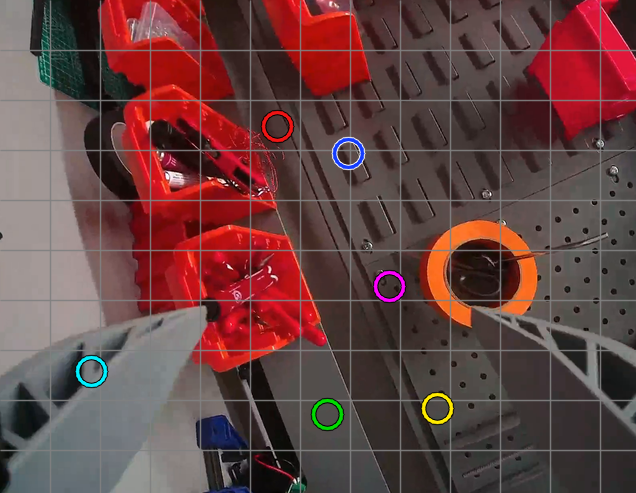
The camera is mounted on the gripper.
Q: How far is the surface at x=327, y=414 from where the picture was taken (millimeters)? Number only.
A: 430
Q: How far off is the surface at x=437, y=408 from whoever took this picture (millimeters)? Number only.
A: 437
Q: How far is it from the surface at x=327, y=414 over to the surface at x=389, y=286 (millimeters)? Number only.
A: 157
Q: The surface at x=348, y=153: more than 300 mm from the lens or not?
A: yes
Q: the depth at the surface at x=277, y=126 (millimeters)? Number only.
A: 500
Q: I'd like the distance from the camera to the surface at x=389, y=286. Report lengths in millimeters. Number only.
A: 458
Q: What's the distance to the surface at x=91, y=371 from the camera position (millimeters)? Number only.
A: 75
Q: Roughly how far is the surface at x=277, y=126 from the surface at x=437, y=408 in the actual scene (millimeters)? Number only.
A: 393
